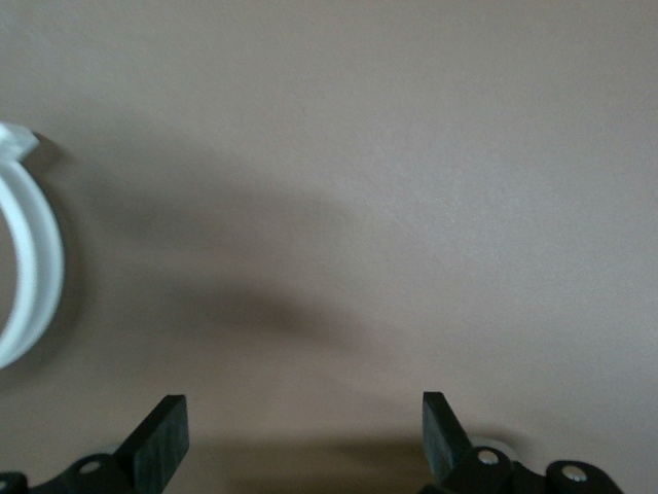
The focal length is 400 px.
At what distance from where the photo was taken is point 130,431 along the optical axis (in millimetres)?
251

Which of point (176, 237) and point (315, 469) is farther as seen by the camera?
point (315, 469)

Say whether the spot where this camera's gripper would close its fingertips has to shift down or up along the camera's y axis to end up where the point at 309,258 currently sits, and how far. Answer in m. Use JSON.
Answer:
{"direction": "up", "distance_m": 0.058}

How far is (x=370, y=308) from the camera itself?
0.25m

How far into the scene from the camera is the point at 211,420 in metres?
0.25

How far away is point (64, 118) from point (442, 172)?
21.8 centimetres

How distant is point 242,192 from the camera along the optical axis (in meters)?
0.23

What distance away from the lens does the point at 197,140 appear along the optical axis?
0.744 feet

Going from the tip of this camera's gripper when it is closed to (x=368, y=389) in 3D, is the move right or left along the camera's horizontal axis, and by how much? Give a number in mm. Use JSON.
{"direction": "right", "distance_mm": 34}

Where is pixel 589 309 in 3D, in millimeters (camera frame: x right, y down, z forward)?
(167, 37, 256)

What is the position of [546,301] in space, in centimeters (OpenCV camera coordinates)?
(13.7, 3.2, 25.3)

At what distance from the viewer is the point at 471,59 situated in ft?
0.75

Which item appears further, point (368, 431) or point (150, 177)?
point (368, 431)

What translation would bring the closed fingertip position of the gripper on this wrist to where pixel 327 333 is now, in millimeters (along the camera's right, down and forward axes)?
(7, -11, 84)

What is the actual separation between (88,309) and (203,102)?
0.460ft

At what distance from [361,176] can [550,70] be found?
0.418 feet

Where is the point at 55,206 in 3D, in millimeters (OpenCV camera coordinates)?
(-160, -26, 228)

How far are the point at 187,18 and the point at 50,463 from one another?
0.28 metres

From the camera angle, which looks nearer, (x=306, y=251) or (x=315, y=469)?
(x=306, y=251)

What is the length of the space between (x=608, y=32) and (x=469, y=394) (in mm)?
235

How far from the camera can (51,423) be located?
9.74 inches

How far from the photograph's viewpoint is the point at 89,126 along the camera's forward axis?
22.2 centimetres

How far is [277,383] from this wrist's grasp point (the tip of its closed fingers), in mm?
93

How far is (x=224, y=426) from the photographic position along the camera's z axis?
0.25 m

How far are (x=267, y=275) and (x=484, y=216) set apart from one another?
0.449 feet
